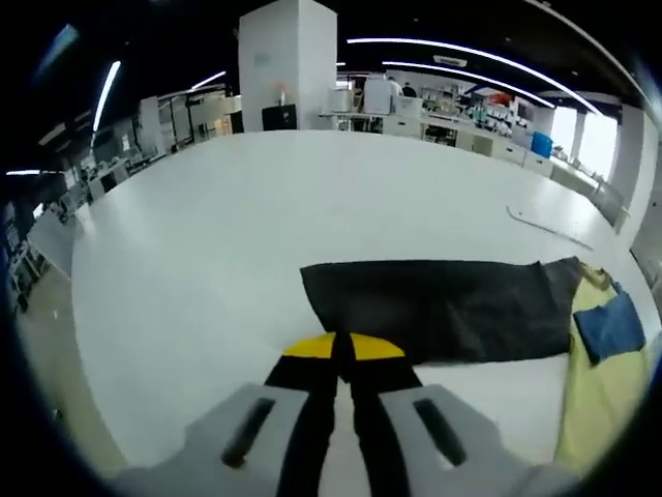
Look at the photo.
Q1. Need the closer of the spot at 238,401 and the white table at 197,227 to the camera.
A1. spot at 238,401

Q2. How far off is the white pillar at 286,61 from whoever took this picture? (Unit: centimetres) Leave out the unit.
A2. 195

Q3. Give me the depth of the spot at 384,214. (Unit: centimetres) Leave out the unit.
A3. 32

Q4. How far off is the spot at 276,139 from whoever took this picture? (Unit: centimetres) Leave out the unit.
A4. 87

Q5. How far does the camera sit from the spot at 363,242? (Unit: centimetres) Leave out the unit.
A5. 27

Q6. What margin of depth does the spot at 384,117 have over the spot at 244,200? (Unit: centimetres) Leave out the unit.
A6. 164

